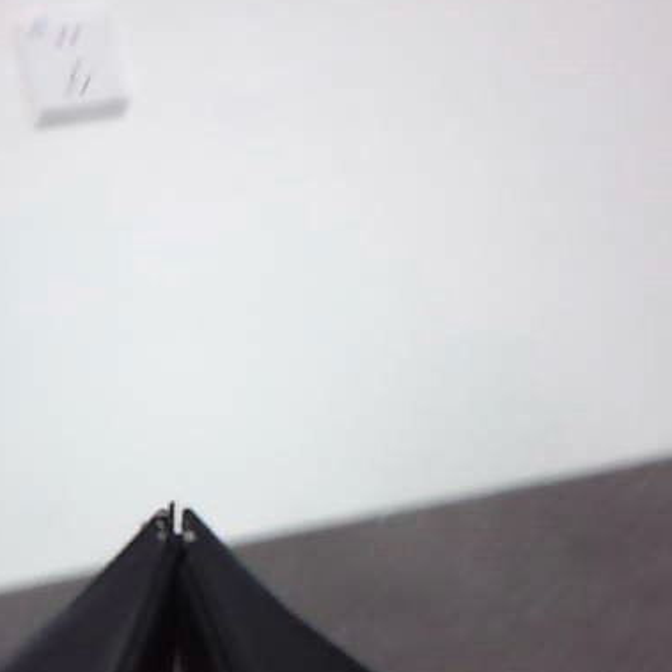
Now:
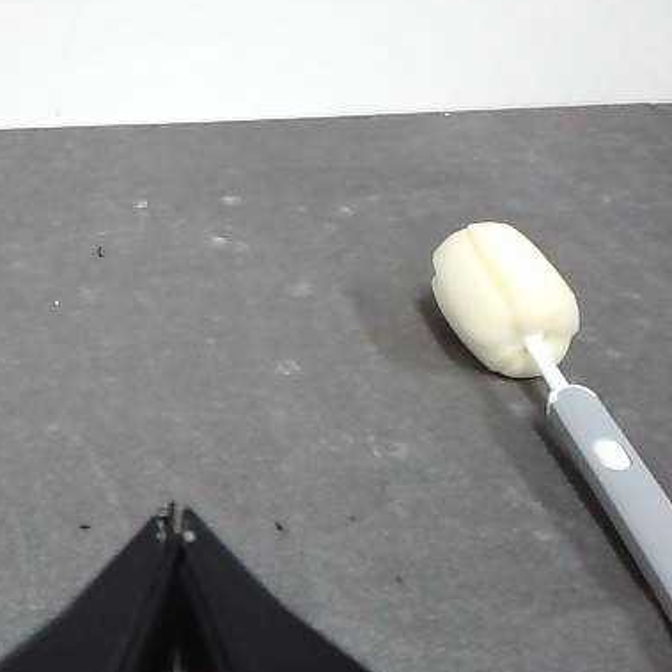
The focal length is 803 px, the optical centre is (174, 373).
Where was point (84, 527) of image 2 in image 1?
out of view
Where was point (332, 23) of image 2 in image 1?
[255, 476]
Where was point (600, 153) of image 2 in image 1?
[497, 562]
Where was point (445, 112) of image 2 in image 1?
[364, 524]
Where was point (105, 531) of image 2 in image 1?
out of view
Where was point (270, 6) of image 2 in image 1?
[202, 472]
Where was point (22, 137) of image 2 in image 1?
[7, 611]
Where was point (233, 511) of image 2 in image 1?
out of view
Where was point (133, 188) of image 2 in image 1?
hidden
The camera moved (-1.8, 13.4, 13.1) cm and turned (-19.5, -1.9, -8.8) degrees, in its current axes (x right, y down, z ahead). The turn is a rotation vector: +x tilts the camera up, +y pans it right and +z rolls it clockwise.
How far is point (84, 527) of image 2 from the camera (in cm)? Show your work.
Match in image 1: out of view, so can't triangulate
Estimated depth ≈ 29.5 cm
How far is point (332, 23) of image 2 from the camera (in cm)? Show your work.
Match in image 1: (255, 476)
Lens distortion: small
With the camera's turn undone = (255, 476) rotated by (19.5, 1.9, 8.8) degrees = (288, 214)
Shift in y = 214 - 23 = 191 px
Pixels from centre = 214 - 373 = -159 px
Depth = (focal length · move down - pixels from centre · move ahead) / shift = (803 · 13.4 - (-159) · 13.1) / 191 = (10760.2 - (-2082.9)) / 191 = 12843.1 / 191 = 67.2 cm
